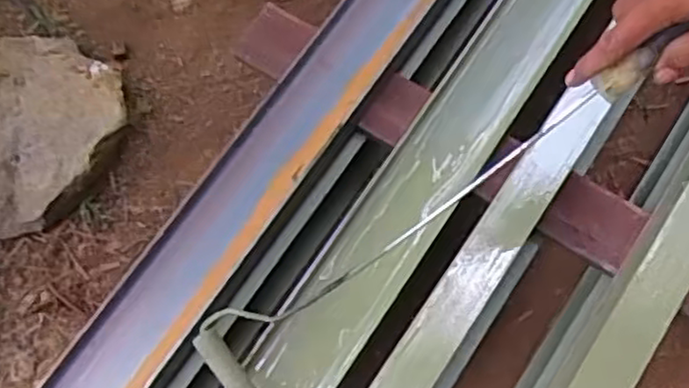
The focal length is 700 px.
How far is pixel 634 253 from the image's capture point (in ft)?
2.61

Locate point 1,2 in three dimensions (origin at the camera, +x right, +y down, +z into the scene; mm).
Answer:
(-579, -325, 1238)

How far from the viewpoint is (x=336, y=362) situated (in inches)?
30.24

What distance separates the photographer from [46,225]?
1.12 m

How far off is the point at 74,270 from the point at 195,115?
311 mm

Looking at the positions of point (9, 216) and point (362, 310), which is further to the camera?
point (9, 216)

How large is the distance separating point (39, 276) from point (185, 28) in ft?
1.54

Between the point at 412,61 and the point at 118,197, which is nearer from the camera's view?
the point at 412,61

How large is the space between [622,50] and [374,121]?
1.438 ft

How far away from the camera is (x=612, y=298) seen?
78.5 centimetres

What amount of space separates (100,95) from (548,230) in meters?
0.71

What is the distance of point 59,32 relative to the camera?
47.96 inches

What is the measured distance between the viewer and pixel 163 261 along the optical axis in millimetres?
829

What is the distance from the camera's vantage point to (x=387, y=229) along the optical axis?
2.709ft

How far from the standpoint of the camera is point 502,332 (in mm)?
1048

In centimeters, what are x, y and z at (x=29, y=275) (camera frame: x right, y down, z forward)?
(-47.6, 12.3, 110.2)

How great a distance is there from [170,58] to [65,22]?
0.19 m

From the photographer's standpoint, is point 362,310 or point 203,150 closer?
point 362,310

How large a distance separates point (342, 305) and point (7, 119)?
608 millimetres

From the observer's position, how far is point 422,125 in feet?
2.71

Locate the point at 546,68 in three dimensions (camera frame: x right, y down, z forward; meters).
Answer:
(0.249, -0.154, 0.856)

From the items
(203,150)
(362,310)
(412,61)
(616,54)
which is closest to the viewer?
(616,54)

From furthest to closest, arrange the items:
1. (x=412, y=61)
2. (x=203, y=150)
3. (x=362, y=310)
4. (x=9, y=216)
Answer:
1. (x=203, y=150)
2. (x=9, y=216)
3. (x=412, y=61)
4. (x=362, y=310)
